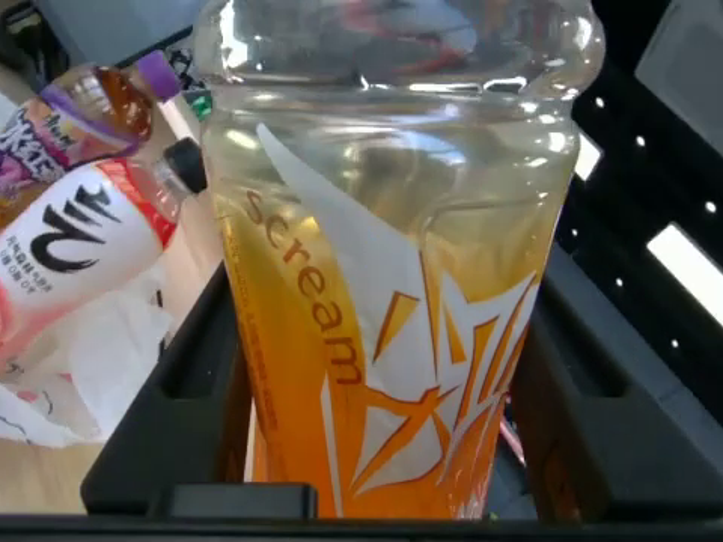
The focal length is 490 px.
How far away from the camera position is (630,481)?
67mm

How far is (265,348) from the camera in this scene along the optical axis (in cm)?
8.4

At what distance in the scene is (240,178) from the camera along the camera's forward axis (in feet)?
0.250

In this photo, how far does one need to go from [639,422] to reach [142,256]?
25.2 cm

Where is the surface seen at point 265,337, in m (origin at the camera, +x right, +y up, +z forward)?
(-0.016, -0.011, 0.084)

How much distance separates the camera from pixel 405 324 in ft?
0.254

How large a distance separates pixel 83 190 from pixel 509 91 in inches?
9.37

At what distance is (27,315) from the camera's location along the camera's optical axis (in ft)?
0.848

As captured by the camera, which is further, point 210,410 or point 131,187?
point 131,187

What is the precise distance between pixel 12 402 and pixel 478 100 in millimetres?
293

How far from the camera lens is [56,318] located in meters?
0.271

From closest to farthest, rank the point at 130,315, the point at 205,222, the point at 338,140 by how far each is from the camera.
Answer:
the point at 338,140, the point at 130,315, the point at 205,222

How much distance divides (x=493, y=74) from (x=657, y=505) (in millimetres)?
62

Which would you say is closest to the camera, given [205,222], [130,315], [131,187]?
[131,187]

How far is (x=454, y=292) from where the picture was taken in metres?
0.077

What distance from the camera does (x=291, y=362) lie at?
8.3 cm

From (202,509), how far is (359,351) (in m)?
0.032

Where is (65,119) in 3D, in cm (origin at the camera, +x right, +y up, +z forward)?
(-18.3, 9.3, 29.5)

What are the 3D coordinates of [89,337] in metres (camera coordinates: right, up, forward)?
(-0.177, -0.044, 0.313)

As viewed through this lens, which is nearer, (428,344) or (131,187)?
(428,344)

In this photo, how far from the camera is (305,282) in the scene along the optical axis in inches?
3.03

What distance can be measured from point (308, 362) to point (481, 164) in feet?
0.136

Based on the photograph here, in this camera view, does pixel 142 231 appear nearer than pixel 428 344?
No
